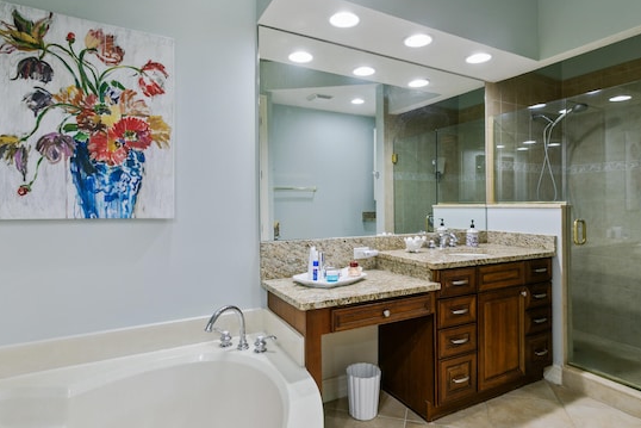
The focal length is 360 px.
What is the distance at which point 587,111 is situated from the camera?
2.59m

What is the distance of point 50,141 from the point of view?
160cm

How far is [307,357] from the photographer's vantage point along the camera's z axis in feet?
5.44

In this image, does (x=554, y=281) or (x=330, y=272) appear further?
(x=554, y=281)

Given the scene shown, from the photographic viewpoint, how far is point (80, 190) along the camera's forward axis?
166 centimetres

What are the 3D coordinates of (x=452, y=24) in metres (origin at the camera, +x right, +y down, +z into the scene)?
(0.81, -1.16, 2.14)

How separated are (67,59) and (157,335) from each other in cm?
135

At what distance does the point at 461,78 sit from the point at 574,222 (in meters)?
1.40

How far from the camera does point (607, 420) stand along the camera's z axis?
205 centimetres

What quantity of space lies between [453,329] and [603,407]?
111 centimetres

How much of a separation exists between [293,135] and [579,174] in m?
2.18

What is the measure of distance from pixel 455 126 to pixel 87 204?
263 cm

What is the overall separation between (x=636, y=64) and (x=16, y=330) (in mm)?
4542

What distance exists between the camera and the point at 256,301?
2.09 meters

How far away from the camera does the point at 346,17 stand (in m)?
1.98

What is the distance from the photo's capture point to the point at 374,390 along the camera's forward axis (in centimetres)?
211

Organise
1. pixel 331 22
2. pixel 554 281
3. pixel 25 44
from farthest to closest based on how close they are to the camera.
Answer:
pixel 554 281
pixel 331 22
pixel 25 44

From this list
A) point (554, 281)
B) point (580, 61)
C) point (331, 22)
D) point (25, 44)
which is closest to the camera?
point (25, 44)

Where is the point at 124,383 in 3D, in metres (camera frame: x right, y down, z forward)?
(-0.84, 0.73, 1.60)

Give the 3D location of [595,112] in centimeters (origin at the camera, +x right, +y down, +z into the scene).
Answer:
(204, -75, 256)

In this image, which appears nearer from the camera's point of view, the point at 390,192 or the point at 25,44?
the point at 25,44

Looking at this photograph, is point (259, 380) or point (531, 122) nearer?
point (259, 380)

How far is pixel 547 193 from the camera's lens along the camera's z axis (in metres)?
2.74
